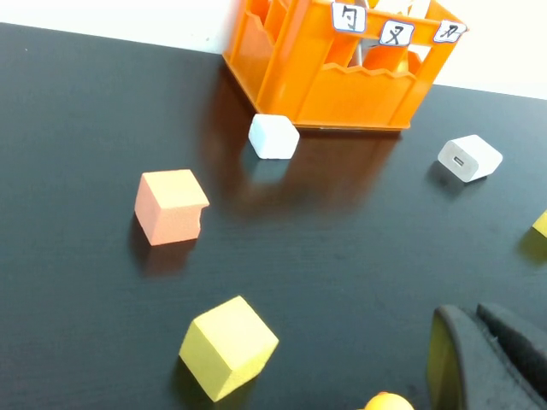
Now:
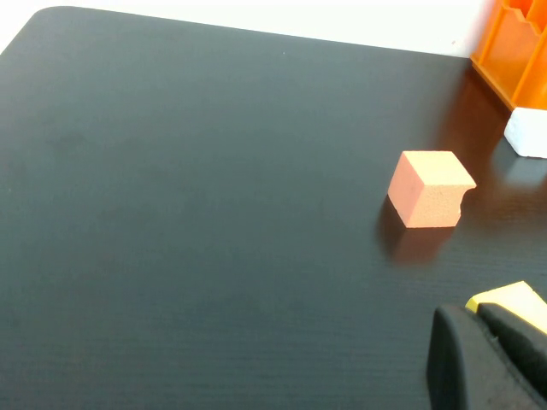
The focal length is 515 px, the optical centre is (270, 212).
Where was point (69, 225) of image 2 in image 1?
out of view
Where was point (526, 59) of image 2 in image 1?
[264, 66]
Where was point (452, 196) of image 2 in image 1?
[189, 215]
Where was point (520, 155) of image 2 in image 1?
[260, 158]
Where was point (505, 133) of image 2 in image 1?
[249, 137]
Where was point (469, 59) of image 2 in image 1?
[222, 56]
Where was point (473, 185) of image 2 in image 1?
[207, 204]
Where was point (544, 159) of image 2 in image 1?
[281, 160]
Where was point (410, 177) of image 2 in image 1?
[150, 199]
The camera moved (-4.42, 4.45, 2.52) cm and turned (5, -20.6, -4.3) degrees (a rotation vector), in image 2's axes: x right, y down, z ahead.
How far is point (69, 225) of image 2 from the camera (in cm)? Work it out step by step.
In image 1: out of view, so can't triangulate
Depth by eye: about 30.5 cm
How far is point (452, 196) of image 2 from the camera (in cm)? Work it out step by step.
In image 1: (189, 215)
Lens distortion: small
With the camera's turn undone = (189, 215) rotated by (-5, 20.6, 4.3) degrees = (375, 262)
Parallax in x = 375 - 452 = -77 px
Pixels from centre = 375 - 270 = 105 px
Depth = (focal length * move right - pixels from centre * move ahead) / parallax = (515 * (-4.42) - 105 * 2.52) / (-77) = (-2276.3 - 264.6) / (-77) = -2540.9 / (-77) = 33.0 cm
